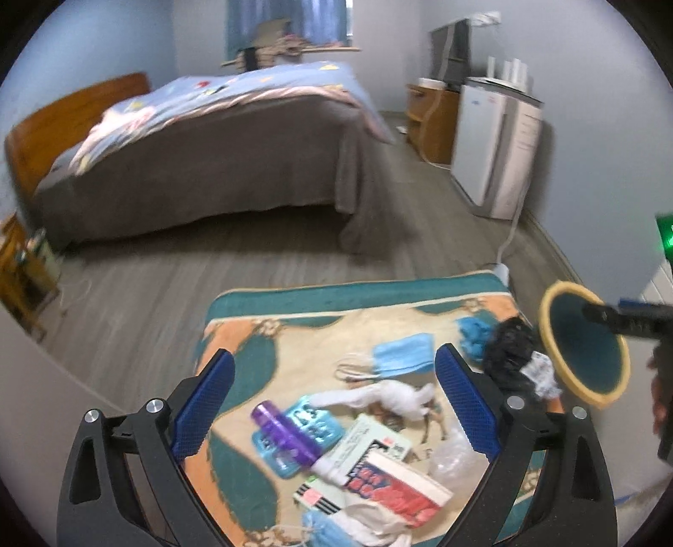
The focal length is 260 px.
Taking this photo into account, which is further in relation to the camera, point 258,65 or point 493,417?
point 258,65

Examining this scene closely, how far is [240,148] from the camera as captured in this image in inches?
26.80

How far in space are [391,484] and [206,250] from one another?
0.919 m

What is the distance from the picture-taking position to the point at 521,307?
658mm

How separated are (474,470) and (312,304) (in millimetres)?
325

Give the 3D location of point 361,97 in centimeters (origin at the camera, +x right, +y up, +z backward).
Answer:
(7.2, 51.8, -63.6)

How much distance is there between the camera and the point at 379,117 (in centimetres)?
68.9

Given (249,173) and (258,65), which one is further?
(258,65)

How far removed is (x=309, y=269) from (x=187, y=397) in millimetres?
727

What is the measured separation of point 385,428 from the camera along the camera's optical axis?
24.6 cm

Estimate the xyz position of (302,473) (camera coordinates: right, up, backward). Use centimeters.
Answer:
(-3.7, -21.9, -22.3)

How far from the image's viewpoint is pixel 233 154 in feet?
2.272

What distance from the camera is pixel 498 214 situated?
1.005 metres

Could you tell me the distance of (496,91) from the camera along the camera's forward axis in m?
0.671

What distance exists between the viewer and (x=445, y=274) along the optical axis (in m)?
0.771

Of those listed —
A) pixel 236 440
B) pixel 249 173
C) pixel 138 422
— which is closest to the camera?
pixel 138 422

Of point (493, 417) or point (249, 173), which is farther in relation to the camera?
point (249, 173)

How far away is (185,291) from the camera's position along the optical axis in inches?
28.97

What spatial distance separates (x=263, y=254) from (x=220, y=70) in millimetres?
2980

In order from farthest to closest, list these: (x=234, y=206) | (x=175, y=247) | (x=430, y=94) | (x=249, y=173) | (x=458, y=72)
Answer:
1. (x=430, y=94)
2. (x=458, y=72)
3. (x=175, y=247)
4. (x=234, y=206)
5. (x=249, y=173)

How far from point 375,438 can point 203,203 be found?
861 mm

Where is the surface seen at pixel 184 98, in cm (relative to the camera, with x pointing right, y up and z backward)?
(-57.7, 67.0, -69.4)

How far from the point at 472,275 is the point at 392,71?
300.8 centimetres
